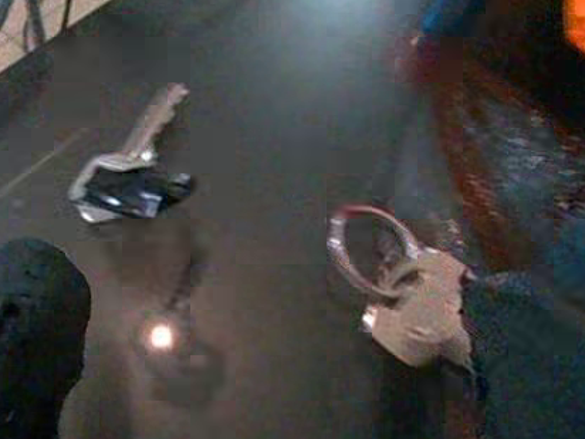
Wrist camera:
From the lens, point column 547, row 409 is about 8 centimeters away.
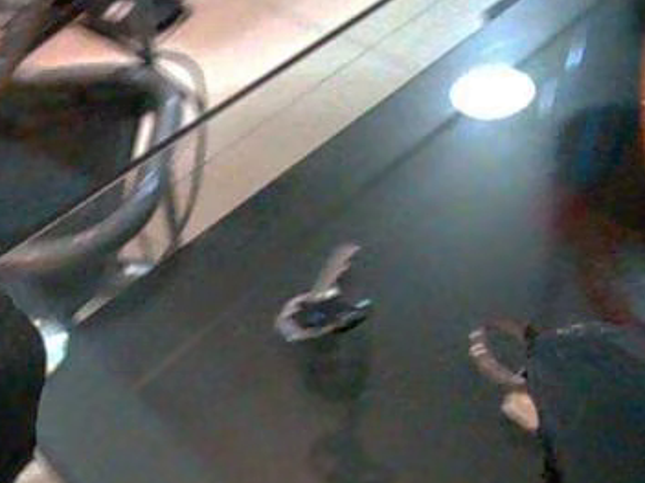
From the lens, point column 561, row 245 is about 27 centimeters away.
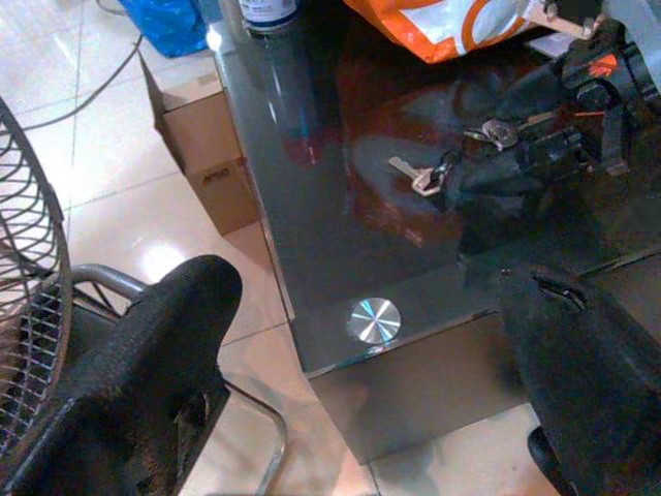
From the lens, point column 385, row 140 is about 32 centimeters away.
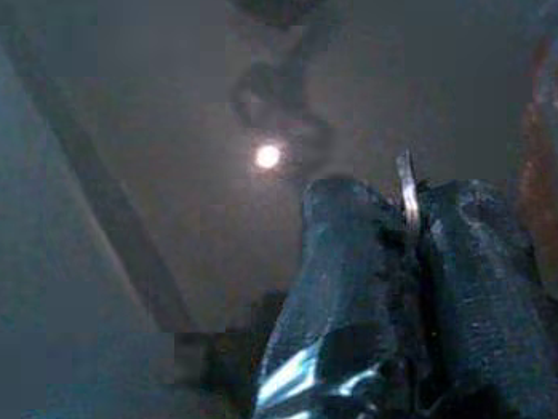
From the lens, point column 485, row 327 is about 6 centimeters away.
